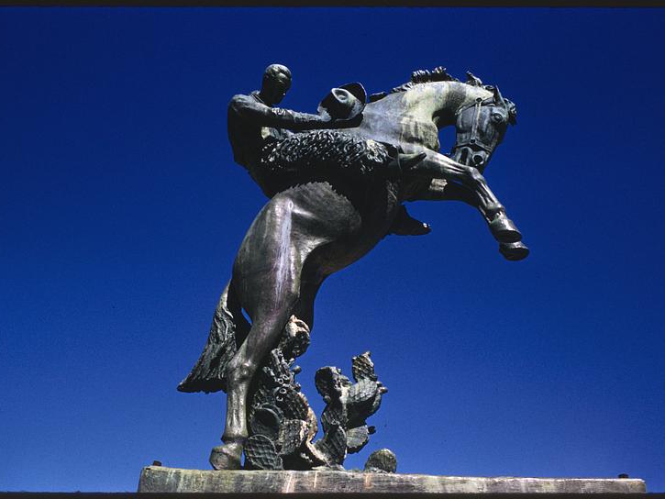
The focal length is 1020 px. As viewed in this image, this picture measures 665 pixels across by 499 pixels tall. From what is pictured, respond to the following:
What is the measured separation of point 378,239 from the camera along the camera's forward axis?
324 inches

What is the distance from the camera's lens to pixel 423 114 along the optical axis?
840cm

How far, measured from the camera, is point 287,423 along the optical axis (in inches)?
291

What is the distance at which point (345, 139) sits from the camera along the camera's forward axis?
791 centimetres

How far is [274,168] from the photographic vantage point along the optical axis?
8.11m

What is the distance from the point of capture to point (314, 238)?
7910 mm

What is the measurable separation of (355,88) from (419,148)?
2.46 ft

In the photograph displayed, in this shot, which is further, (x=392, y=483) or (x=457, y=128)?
(x=457, y=128)

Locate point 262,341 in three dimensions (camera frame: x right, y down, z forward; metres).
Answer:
(-0.52, 0.68, 7.57)

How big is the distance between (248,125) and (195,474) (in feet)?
9.37

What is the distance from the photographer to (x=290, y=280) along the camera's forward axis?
7.71 m

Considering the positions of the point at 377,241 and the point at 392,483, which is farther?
the point at 377,241

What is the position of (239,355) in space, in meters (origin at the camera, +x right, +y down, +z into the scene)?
(-0.69, 0.79, 7.59)

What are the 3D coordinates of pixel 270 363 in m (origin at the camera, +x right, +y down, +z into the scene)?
(-0.46, 0.85, 7.60)

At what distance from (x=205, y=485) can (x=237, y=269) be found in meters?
1.79

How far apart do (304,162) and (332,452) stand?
2.24 metres

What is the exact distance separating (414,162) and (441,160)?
0.82 feet

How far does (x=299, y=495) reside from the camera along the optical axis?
264 inches

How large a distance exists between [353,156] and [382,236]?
75 cm

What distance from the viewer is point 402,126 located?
8.24m
